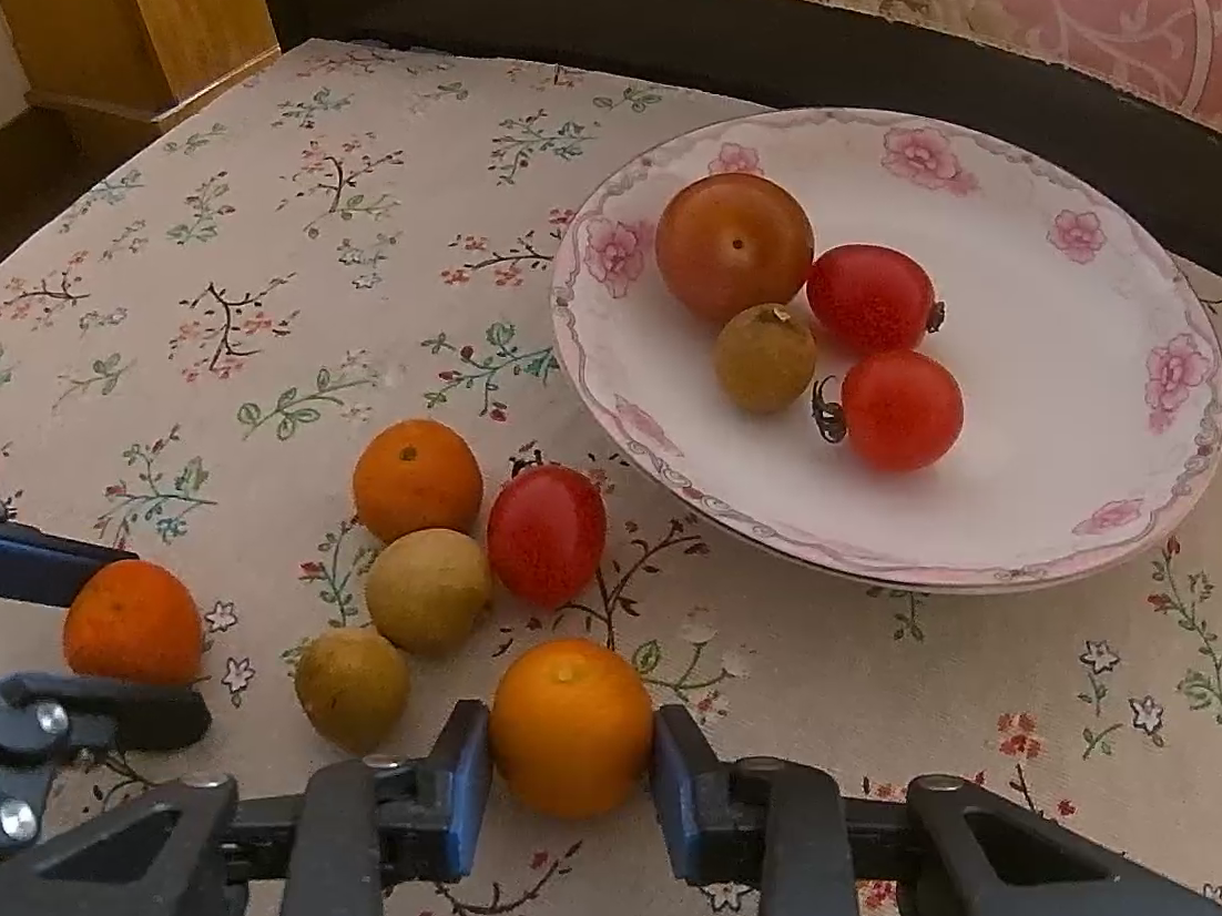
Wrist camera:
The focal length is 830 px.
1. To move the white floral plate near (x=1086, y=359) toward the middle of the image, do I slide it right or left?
Left.
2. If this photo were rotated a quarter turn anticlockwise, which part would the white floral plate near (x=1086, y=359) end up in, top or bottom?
Top.
